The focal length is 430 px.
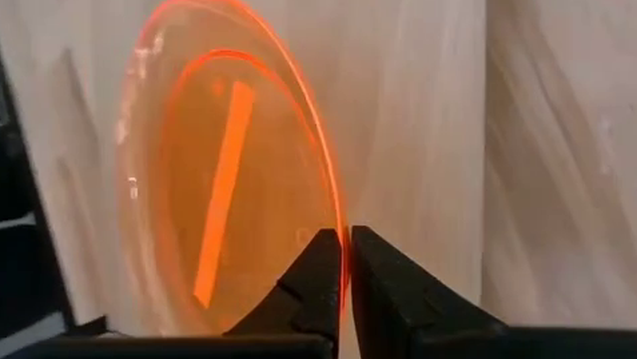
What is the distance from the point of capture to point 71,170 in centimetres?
33.2

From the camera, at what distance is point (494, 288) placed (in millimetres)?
185

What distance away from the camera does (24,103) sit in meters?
0.356

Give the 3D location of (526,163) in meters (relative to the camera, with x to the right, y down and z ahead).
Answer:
(0.082, -0.006, 0.174)

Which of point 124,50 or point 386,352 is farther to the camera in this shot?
point 124,50

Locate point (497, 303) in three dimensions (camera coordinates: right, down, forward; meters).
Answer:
(0.075, 0.052, 0.185)

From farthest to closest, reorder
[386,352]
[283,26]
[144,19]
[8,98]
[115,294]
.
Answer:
[8,98]
[115,294]
[144,19]
[283,26]
[386,352]

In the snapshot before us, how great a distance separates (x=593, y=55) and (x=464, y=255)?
9.0 cm

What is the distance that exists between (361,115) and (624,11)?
0.104m

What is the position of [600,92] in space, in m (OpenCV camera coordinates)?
(0.103, -0.032, 0.159)

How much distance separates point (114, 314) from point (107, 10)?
220 mm

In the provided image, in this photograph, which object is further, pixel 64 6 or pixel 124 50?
pixel 64 6

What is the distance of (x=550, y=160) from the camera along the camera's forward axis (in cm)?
16.9

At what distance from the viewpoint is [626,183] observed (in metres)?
0.158

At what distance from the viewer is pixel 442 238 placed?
0.187 m

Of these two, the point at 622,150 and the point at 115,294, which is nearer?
the point at 622,150

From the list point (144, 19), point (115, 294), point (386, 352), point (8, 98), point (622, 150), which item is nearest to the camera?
point (386, 352)

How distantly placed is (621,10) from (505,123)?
5.4 cm

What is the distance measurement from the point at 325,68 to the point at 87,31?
20.5cm

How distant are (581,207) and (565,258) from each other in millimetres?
21

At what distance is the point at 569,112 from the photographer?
16.5cm

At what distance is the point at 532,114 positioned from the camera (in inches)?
6.73

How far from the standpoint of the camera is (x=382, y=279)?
0.076 m
